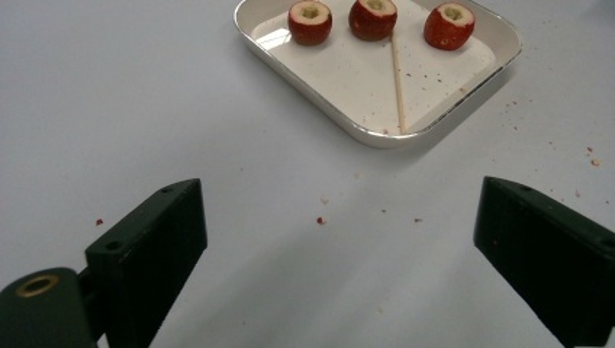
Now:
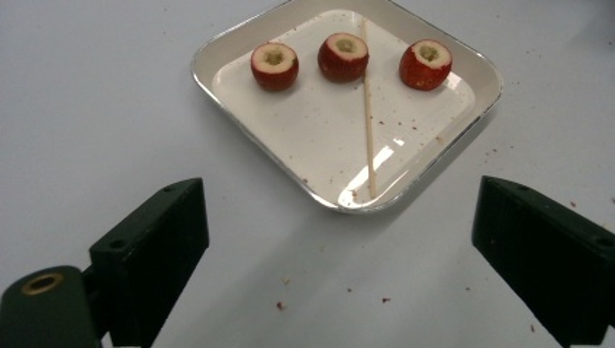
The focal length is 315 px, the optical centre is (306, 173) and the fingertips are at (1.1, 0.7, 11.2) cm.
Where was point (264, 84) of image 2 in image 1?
[300, 37]
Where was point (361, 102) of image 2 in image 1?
[390, 57]
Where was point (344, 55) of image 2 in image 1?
[375, 12]
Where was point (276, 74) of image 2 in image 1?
[313, 26]
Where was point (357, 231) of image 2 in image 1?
[389, 162]
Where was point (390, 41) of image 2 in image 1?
[415, 8]
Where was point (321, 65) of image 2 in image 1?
[352, 24]
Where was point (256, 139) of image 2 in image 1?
[297, 78]
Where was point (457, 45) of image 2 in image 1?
[479, 10]
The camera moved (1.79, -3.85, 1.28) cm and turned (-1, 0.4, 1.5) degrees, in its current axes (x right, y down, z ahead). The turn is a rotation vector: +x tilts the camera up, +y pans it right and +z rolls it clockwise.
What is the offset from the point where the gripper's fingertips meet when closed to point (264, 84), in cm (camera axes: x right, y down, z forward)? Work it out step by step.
In image 1: (300, 37)
Lens distortion: small
Without the rotation = (300, 37) rotated by (1, -0.4, -1.5) degrees = (294, 31)
Parallax in y = 31 − 84 = -53 px
Pixels from centre = 31 − 173 = -142 px
Depth = (focal length × move down − pixels from centre × move ahead) ÷ parallax = (315 × (-3.85) − (-142) × 1.28) ÷ (-53) = (-1212.75 − (-181.76)) ÷ (-53) = -1030.99 ÷ (-53) = 19.5 cm
Right of the camera = (x − centre x) × depth ÷ focal length = (264 − 306) × 19.5 ÷ 315 = -2.6 cm
Down from the camera = (y − centre y) × depth ÷ focal length = (84 − 173) × 19.5 ÷ 315 = -5.5 cm
From the fingertips = (right, down, depth) − fingertips = (-2.6, -5.5, 19.5) − (1.1, 0.7, 11.2) = (-3.7, -6.2, 8.3) cm
If I closed now, would that point be between the fingertips? no
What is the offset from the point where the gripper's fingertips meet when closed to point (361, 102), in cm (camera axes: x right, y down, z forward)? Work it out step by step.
In image 1: (390, 57)
Lens distortion: small
Without the rotation = (390, 57) rotated by (1, -0.4, -1.5) degrees = (385, 49)
Parallax in y = 49 − 102 = -53 px
Pixels from centre = 49 − 173 = -124 px
Depth = (focal length × move down − pixels from centre × move ahead) ÷ parallax = (315 × (-3.85) − (-124) × 1.28) ÷ (-53) = (-1212.75 − (-158.72)) ÷ (-53) = -1054.03 ÷ (-53) = 19.9 cm
Right of the camera = (x − centre x) × depth ÷ focal length = (361 − 306) × 19.9 ÷ 315 = 3.5 cm
Down from the camera = (y − centre y) × depth ÷ focal length = (102 − 173) × 19.9 ÷ 315 = -4.5 cm
From the fingertips = (right, down, depth) − fingertips = (3.5, -4.5, 19.9) − (1.1, 0.7, 11.2) = (2.4, -5.2, 8.7) cm
If I closed now, would that point be between the fingertips? no
